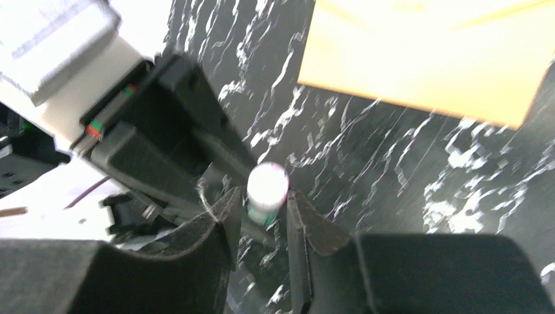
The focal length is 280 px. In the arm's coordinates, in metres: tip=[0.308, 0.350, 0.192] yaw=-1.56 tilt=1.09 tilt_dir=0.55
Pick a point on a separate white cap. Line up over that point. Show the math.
Separate white cap: pixel (268, 178)
Going straight down, the gripper lands at: (394, 175)
Gap right in the picture ≈ 0.010 m (measured in the arm's xy plane; from this camera angle, the point appears left of the landing spot)
Gap up in the picture ≈ 0.009 m
Picture right, in the arm's axes = (cos(yaw), sin(yaw)) = (cos(-1.56), sin(-1.56)) = (0.011, -1.000)
Picture up, in the arm's axes = (-sin(yaw), cos(yaw)) = (1.000, 0.011)
Move = gap right * picture right + gap up * picture up = 0.010 * (0.011, -1.000) + 0.009 * (1.000, 0.011) = (0.009, -0.010) m
Goal = tip + move = (0.308, 0.350) + (0.009, -0.010) = (0.317, 0.340) m
Length of the move = sqrt(0.009^2 + (-0.010)^2) = 0.013 m
Lined up to begin with (within 0.02 m)? 0.013 < 0.02, so yes
